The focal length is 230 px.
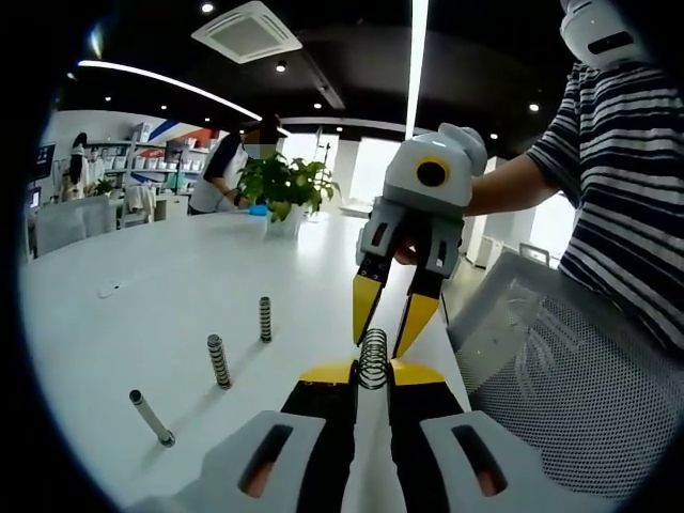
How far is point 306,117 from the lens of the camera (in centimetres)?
398.4

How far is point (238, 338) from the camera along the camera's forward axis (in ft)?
0.791

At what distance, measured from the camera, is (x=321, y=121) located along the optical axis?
13.161 feet

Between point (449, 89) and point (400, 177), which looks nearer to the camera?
point (400, 177)

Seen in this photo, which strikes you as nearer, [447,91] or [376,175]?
[447,91]

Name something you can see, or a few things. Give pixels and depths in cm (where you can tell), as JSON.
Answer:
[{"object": "potted plant", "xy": [283, 182], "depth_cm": 71.0}, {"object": "spring", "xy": [373, 354]}]

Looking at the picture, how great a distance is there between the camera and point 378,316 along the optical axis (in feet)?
1.226

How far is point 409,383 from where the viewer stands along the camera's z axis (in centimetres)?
8.3

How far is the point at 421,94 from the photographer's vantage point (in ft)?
8.804

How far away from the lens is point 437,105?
289.0cm

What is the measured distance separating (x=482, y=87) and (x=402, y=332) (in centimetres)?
341.9

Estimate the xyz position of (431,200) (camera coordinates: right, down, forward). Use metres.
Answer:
(0.057, -0.052, 0.179)

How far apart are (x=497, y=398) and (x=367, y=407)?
0.531 feet

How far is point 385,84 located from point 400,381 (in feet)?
12.582

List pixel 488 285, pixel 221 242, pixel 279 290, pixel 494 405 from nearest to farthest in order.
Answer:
pixel 494 405 < pixel 488 285 < pixel 279 290 < pixel 221 242

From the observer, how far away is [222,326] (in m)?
0.253

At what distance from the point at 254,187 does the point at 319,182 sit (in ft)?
0.784

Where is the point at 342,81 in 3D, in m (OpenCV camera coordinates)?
(-0.324, -2.870, 2.731)
